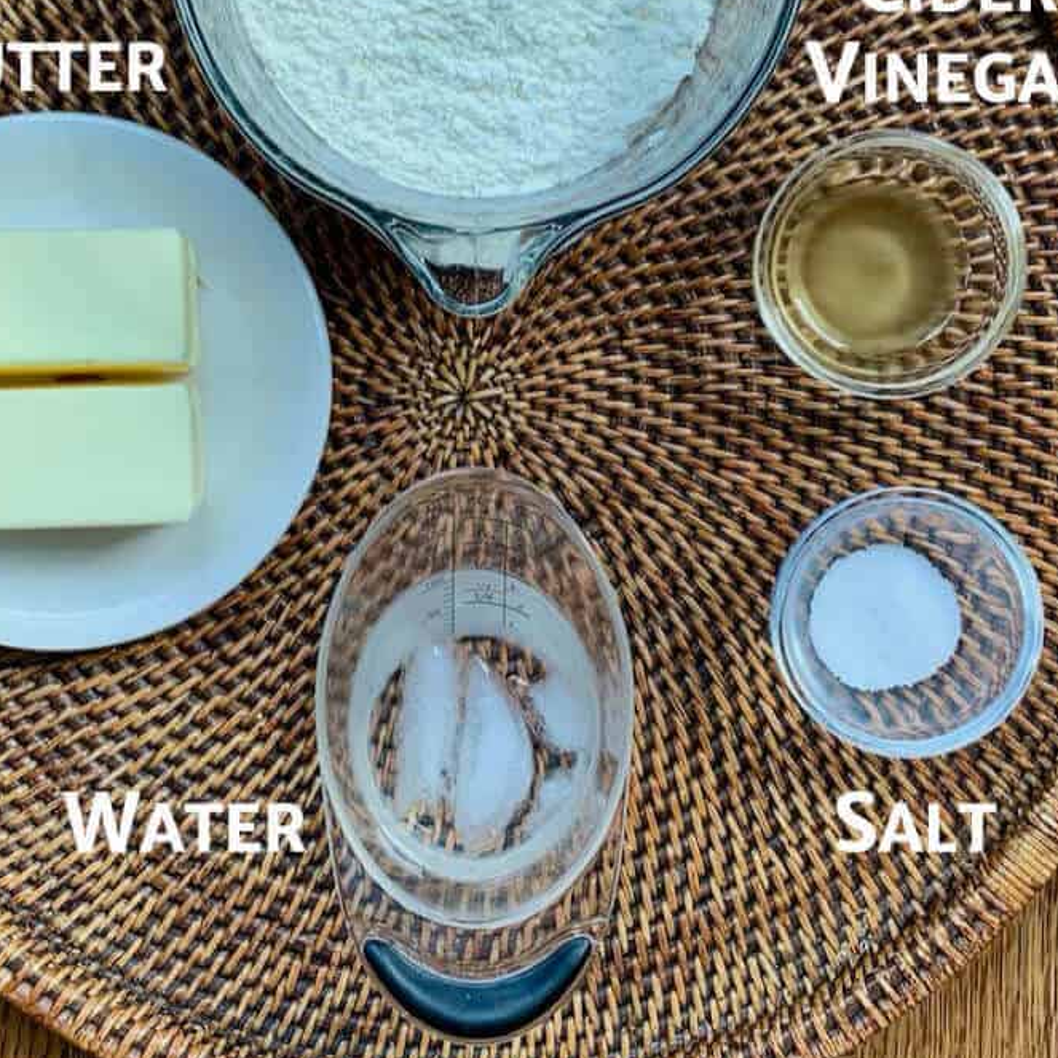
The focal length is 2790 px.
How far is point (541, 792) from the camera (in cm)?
101.6
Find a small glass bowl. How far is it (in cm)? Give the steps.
Pixel: (977, 600)
Edges: (870, 492), (958, 749)
Size in the image = √((958 − 870)² + (749 − 492)²) = 272 px
Actual size ≈ 10.1 cm
Distance = focal length × actual size / size in the image = 2790 × 10.1 / 272 = 103.6 cm
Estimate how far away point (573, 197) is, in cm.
95.7
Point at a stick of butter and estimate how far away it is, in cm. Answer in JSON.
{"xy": [39, 305], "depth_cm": 100.1}
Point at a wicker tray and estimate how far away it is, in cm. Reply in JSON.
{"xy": [544, 412], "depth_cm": 103.8}
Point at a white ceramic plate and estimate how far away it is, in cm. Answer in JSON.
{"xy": [228, 380], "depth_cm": 103.0}
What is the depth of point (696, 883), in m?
1.044
